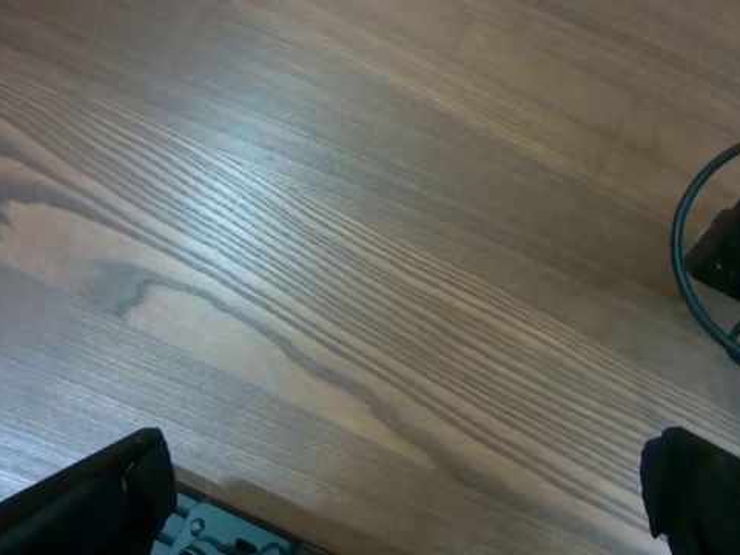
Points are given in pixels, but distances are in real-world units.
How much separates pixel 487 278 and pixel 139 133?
12.12 inches

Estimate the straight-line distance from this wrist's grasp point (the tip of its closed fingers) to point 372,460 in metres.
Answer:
0.304

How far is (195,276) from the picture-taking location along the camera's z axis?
404 mm

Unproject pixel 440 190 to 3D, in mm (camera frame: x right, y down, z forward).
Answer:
(60, -73, 418)

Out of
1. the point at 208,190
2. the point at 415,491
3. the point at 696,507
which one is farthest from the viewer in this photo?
the point at 208,190

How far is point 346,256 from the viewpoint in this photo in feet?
1.336

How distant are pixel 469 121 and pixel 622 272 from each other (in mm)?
184

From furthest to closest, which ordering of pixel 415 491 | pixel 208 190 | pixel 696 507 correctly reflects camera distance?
pixel 208 190 → pixel 415 491 → pixel 696 507

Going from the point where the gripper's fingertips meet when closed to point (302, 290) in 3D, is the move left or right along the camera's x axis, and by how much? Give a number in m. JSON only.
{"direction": "left", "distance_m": 0.060}

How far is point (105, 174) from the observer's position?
0.418m

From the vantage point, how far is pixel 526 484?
37.6 cm

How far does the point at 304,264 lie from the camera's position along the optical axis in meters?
0.406

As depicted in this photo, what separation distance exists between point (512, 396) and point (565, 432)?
0.165ft

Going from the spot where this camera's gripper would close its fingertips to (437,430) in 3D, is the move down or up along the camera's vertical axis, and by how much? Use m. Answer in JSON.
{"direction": "down", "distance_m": 0.084}

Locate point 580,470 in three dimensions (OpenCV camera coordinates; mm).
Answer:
(165, 152, 377)

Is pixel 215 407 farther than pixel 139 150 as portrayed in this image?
No

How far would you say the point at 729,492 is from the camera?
0.069 meters

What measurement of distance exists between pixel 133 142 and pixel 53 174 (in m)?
0.065

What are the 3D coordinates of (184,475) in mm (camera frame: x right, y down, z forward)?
(-135, 145, 379)

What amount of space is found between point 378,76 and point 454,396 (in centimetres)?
27.9

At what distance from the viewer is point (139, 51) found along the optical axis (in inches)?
17.23

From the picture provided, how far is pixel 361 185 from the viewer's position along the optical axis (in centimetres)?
41.8

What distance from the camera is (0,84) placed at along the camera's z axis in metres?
0.431

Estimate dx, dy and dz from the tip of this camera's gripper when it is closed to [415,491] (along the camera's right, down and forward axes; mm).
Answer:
(27, 127, 281)

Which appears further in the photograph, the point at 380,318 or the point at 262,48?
the point at 262,48

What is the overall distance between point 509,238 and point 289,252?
18.1 cm

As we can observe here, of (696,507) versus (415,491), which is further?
(415,491)
